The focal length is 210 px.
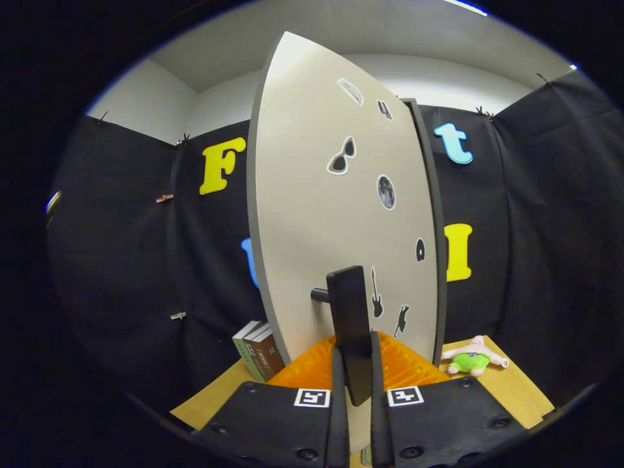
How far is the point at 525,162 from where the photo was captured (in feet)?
1.884

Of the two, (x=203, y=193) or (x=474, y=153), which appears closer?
(x=474, y=153)

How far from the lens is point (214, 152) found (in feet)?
3.397

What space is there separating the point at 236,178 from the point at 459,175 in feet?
3.634

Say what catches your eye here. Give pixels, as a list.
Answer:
- plush toy (472, 358)
- door handle (350, 319)
- table (515, 390)
- cabinet door (327, 214)

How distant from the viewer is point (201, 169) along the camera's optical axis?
3.450ft

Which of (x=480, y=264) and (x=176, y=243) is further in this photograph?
(x=176, y=243)

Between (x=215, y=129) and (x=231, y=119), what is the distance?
11.4 centimetres

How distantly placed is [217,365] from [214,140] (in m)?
1.515

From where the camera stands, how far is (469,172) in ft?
2.613

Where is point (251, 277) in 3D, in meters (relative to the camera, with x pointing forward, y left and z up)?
(0.971, 0.292, -0.228)

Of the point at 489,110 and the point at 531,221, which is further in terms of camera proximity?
the point at 489,110

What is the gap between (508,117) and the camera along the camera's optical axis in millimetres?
588

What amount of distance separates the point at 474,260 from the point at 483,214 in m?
0.266

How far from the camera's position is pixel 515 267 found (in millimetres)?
708

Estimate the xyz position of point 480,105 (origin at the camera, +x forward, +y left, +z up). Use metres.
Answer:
(0.829, -1.042, 1.043)

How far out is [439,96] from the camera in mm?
915

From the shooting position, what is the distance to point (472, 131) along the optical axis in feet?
2.574
